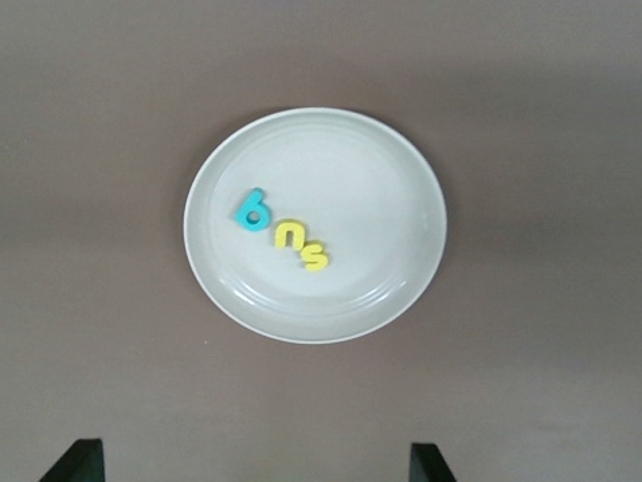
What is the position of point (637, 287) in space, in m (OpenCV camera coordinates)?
(0.269, 0.040, 0.452)

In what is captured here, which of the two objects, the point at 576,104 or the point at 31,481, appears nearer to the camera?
the point at 576,104

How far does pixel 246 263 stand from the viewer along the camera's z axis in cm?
42.7

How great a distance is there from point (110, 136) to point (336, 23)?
0.598ft

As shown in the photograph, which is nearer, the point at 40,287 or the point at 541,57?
the point at 541,57

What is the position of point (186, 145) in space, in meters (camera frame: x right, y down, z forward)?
(-0.101, -0.071, 0.389)

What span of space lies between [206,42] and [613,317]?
0.407 m

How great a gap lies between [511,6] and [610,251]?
8.48 inches

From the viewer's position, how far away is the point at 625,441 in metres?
0.535

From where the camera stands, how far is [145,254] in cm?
43.0

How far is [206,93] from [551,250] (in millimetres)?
300

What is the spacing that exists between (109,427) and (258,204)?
1.004ft

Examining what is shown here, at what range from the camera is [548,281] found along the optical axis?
0.448 metres

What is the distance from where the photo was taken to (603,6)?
353mm

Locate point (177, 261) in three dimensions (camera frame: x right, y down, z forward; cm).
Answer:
(-12.1, 1.7, 43.3)

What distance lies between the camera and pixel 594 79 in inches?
14.72

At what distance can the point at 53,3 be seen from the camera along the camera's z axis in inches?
13.51

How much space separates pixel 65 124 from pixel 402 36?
250 mm

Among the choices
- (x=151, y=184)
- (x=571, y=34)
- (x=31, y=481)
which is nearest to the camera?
(x=571, y=34)

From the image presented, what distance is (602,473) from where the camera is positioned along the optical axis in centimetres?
55.6

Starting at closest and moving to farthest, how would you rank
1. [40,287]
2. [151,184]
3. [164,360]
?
[151,184] → [40,287] → [164,360]

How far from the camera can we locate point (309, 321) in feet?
1.469

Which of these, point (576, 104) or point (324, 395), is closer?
point (576, 104)
